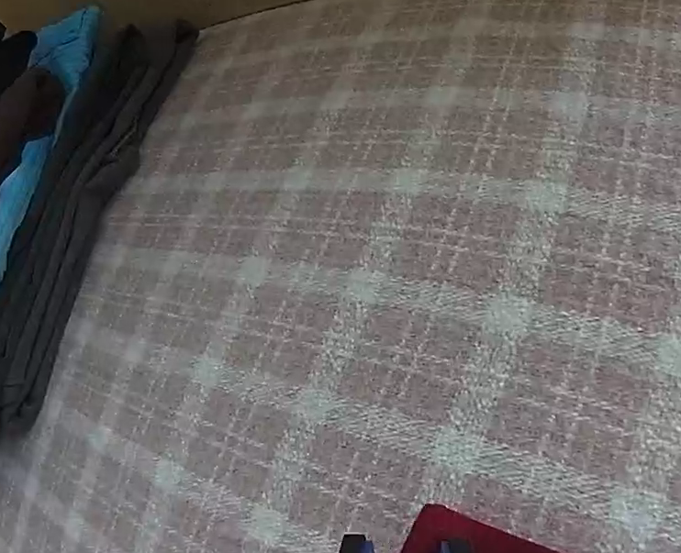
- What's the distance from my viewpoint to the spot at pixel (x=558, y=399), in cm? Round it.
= 11
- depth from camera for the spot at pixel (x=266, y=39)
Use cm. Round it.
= 24
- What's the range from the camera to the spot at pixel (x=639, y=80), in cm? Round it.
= 14
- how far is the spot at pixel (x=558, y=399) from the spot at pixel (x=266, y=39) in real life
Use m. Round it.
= 0.20
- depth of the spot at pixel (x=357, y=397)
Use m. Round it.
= 0.14
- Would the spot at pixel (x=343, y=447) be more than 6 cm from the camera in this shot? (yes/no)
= yes
